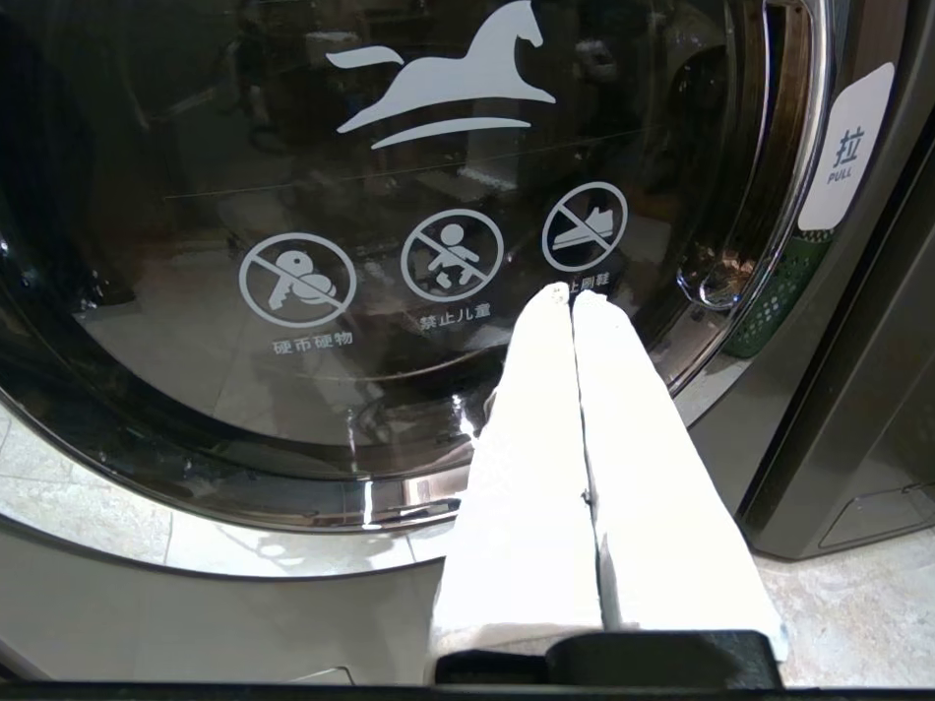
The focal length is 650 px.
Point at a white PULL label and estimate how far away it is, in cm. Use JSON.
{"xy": [858, 111], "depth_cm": 35.2}
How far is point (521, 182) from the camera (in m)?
0.312
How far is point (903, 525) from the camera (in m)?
0.804
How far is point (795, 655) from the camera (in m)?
0.732
